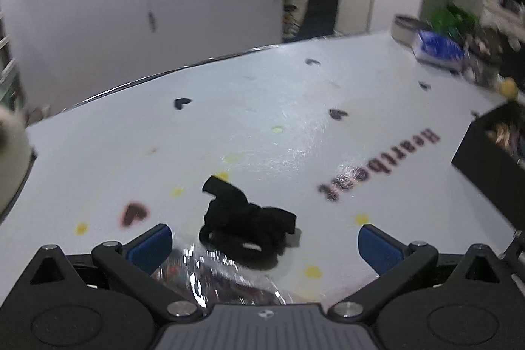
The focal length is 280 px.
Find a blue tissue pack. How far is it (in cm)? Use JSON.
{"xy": [438, 50], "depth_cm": 51.6}
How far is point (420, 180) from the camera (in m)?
0.294
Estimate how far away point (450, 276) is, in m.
0.065
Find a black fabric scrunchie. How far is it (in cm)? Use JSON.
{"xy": [247, 229], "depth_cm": 22.3}
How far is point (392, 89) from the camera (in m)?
0.444
